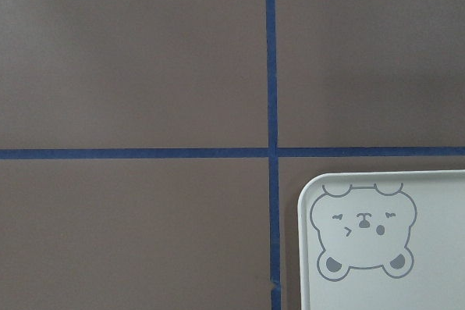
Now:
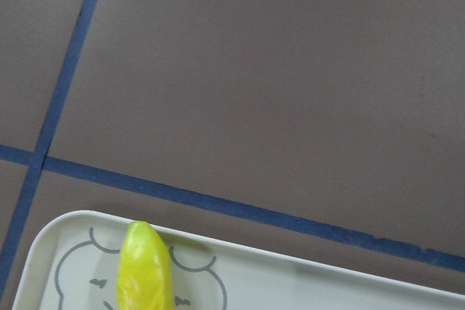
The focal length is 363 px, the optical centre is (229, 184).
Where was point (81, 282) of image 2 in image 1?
[327, 219]
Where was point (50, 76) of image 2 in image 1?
[263, 94]
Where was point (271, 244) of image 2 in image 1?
[433, 167]
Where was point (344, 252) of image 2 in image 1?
out of view
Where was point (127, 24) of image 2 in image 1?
[303, 47]
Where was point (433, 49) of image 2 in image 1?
out of view
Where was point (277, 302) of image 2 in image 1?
[445, 200]
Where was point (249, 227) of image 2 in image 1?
[417, 160]
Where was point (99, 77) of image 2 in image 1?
[296, 88]
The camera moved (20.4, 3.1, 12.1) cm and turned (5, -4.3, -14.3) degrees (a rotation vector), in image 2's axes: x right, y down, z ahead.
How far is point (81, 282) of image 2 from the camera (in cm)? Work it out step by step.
In image 1: (327, 219)
Lens distortion: small
Without the rotation = (327, 219) rotated by (-5, 4.3, 14.3) degrees = (342, 280)
Disparity in x = 342 − 81 = 261 px
Pixels from centre = 342 − 229 = 113 px
Depth = (focal length × move right − pixels from centre × move ahead) / disparity = (363 × 20.4 − 113 × 12.1) / 261 = (7405.2 − 1367.3) / 261 = 6037.9 / 261 = 23.1 cm
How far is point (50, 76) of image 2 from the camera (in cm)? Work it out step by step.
In image 1: (263, 94)
Lens distortion: small
Without the rotation = (263, 94) rotated by (-5, 4.3, 14.3) degrees = (307, 140)
Disparity in x = 307 − 50 = 257 px
Pixels from centre = 307 − 229 = 78 px
Depth = (focal length × move right − pixels from centre × move ahead) / disparity = (363 × 20.4 − 78 × 12.1) / 257 = (7405.2 − 943.8) / 257 = 6461.4 / 257 = 25.1 cm
